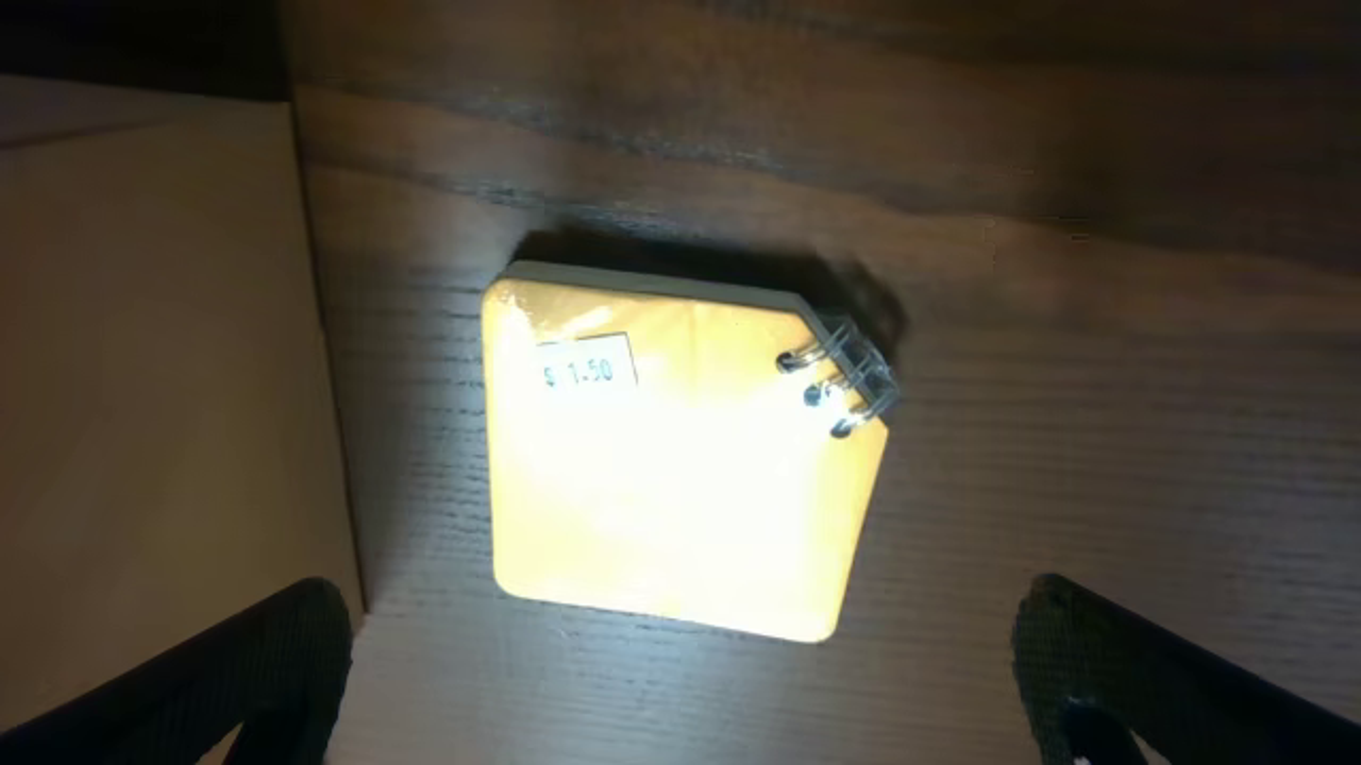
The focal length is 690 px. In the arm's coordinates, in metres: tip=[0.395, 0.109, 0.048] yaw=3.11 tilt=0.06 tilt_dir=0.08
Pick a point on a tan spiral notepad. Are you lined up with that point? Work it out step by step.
Tan spiral notepad: at (687, 434)
Spot straight below the gripper: (689, 448)
Error right in the picture: about 0.000 m
Error up in the picture: about 0.003 m
Picture right, in the arm's axes = (cos(yaw), sin(yaw)) = (cos(3.11), sin(3.11)) = (-1.000, 0.032)
Picture up, in the arm's axes = (-sin(yaw), cos(yaw)) = (-0.032, -1.000)
Move = error right * picture right + error up * picture up = 0.000 * (-1.000, 0.032) + 0.003 * (-0.032, -1.000) = (0.000, -0.003) m
New position = tip + move = (0.395, 0.109) + (0.000, -0.003) = (0.395, 0.106) m
Distance to move = sqrt(0.000^2 + (-0.003)^2) = 0.003 m
Lined up (within 0.02 m)? 0.003 < 0.02, so yes
